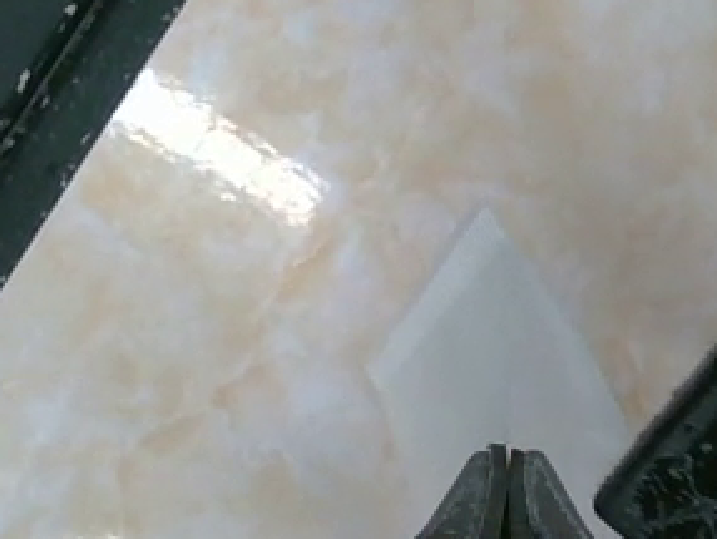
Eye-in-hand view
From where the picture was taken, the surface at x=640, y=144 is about 12 in away.
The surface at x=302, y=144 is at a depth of 11 in.
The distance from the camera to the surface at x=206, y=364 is 11 in.
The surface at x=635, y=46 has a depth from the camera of 12 in.
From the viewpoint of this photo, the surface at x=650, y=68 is 12 in away.
